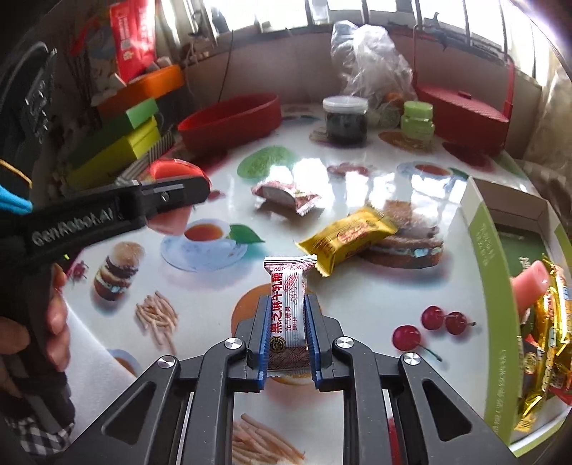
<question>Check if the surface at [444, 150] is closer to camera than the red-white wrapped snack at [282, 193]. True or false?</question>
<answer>false</answer>
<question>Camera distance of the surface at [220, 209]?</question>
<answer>9 in</answer>
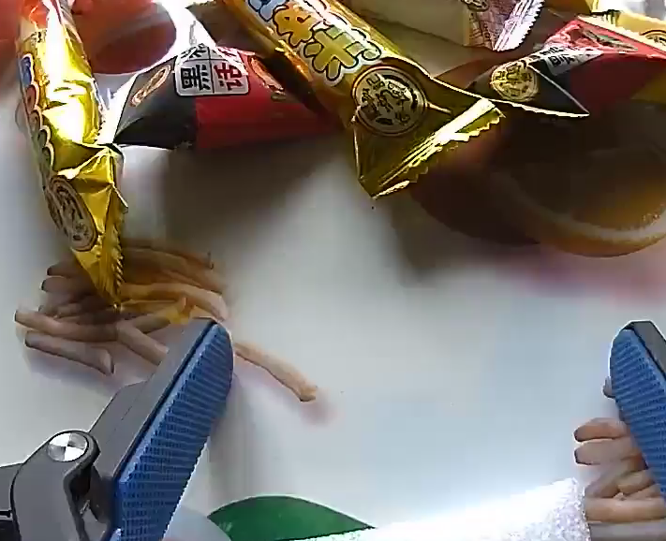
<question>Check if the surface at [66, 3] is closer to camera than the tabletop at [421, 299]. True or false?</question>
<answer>false</answer>
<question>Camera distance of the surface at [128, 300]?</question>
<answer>5 in</answer>
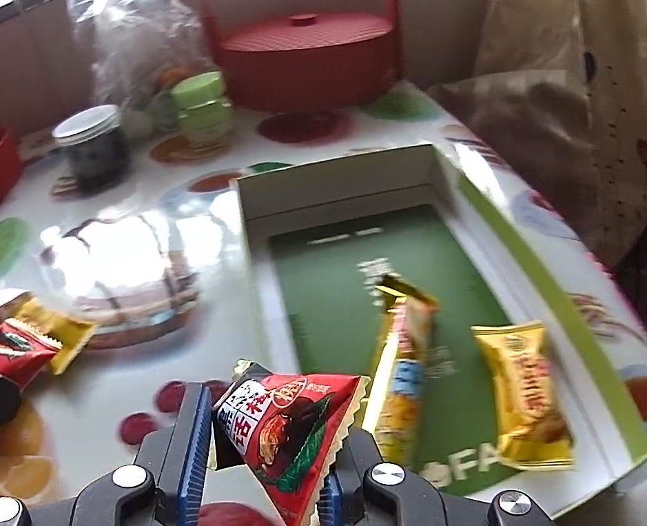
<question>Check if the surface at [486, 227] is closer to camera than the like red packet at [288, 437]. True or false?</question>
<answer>false</answer>
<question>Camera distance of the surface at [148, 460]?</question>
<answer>3 in</answer>
